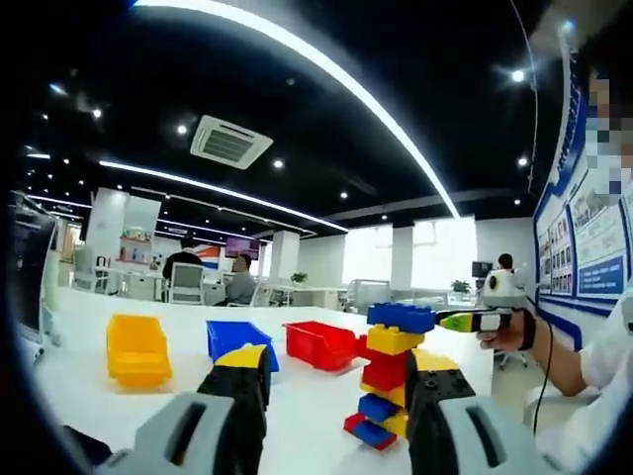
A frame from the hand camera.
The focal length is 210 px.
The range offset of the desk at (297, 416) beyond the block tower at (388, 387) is 0.06 m.
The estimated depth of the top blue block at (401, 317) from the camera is 0.17 m.
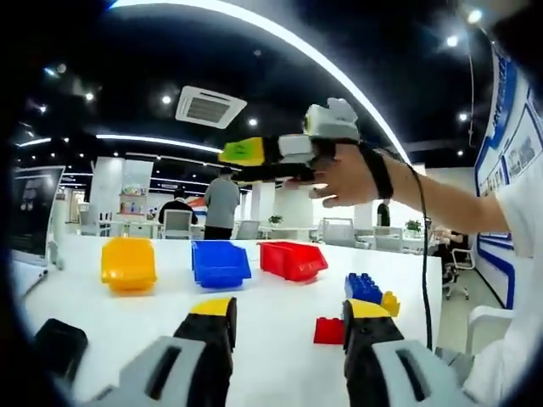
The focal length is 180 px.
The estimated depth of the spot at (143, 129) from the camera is 2.48 m.
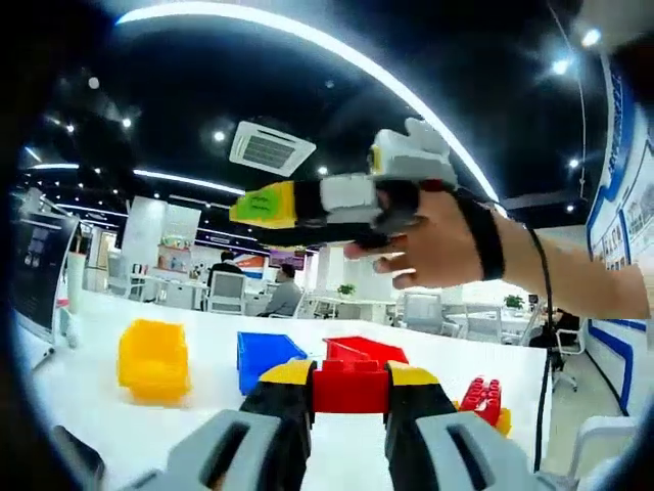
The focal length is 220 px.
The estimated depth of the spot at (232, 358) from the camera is 0.42 m.
